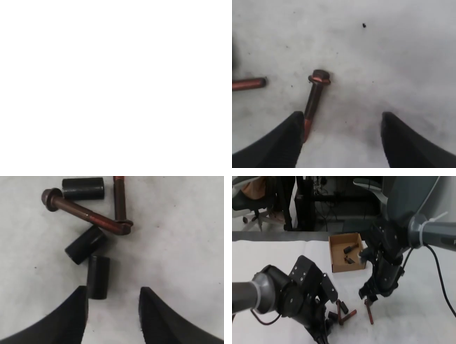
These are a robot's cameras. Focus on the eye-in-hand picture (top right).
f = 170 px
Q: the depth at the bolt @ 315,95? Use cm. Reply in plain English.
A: The bolt @ 315,95 lies at roughly 15.6 centimeters from the camera.
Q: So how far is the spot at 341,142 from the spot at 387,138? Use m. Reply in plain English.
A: The spot at 387,138 lies at a distance from the spot at 341,142 of about 0.080 meters.
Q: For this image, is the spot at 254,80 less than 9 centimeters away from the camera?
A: no
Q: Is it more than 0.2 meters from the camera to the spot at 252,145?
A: no
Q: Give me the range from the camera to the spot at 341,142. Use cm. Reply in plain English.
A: The spot at 341,142 appears at a camera distance of 17.6 centimeters.
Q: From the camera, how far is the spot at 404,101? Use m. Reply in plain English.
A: The spot at 404,101 is at a depth of 0.171 meters.
